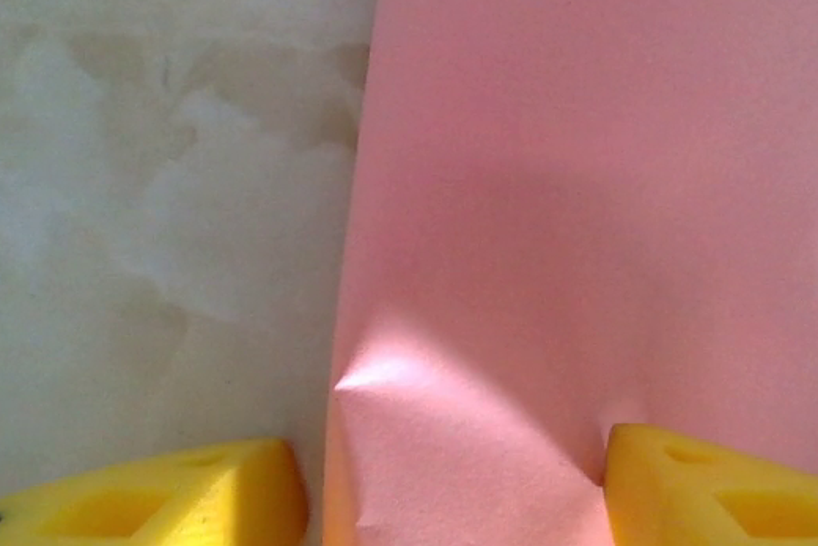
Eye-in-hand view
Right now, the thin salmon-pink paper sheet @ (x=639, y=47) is seven centimetres from the gripper tips.
